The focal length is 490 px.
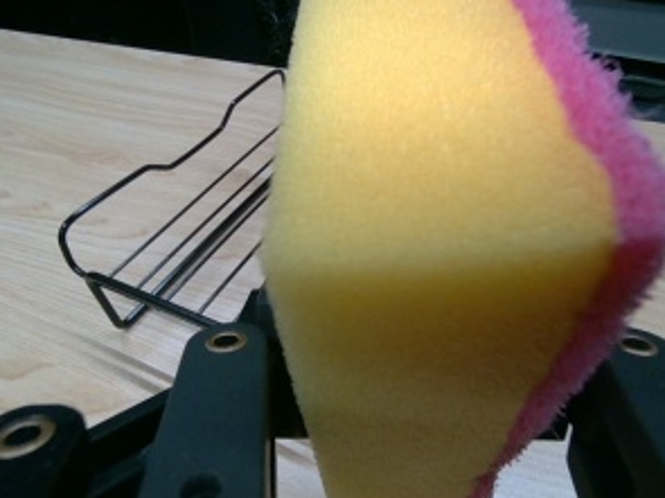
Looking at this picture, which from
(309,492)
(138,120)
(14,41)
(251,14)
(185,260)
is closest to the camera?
(309,492)

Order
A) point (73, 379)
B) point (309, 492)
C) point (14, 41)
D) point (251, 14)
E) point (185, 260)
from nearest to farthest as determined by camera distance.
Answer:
1. point (309, 492)
2. point (73, 379)
3. point (185, 260)
4. point (14, 41)
5. point (251, 14)

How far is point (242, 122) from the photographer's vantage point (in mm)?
402

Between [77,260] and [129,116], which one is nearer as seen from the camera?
[77,260]

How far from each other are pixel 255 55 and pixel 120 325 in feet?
4.067

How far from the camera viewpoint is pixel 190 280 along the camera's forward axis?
0.279m

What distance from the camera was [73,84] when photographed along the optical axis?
0.475m

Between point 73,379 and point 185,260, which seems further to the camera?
point 185,260

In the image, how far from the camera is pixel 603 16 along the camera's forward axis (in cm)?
131.2

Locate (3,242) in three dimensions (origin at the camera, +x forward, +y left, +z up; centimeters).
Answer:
(31.5, 20.4, 0.4)

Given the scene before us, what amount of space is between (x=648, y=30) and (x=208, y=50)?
3.854ft

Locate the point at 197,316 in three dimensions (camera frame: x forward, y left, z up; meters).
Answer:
(0.200, 0.054, -0.027)

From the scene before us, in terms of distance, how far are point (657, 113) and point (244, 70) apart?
1603 millimetres

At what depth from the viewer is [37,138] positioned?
0.405 meters

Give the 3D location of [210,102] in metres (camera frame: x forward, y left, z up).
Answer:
(0.432, 0.105, 0.128)

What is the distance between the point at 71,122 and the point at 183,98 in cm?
9.4

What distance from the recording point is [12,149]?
396 mm

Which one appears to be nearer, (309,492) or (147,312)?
(309,492)

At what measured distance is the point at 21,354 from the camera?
0.251 m

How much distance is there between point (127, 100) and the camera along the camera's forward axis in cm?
44.6

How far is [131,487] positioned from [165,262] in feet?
0.787

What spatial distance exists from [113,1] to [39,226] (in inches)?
45.12

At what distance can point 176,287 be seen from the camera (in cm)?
27.5
